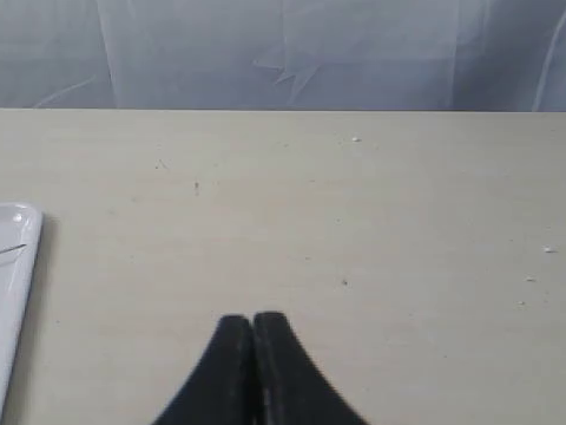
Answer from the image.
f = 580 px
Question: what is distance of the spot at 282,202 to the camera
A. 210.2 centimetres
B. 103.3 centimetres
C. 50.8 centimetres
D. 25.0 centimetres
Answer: C. 50.8 centimetres

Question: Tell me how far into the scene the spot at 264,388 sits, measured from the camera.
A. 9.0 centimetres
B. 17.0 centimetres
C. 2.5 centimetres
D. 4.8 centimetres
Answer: A. 9.0 centimetres

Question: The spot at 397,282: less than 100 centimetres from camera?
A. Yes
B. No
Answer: A. Yes

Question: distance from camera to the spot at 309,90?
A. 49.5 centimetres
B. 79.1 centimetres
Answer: B. 79.1 centimetres

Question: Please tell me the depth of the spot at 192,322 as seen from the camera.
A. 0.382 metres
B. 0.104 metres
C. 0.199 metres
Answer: A. 0.382 metres

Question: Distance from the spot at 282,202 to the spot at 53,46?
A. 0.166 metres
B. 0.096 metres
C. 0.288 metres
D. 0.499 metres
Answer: D. 0.499 metres

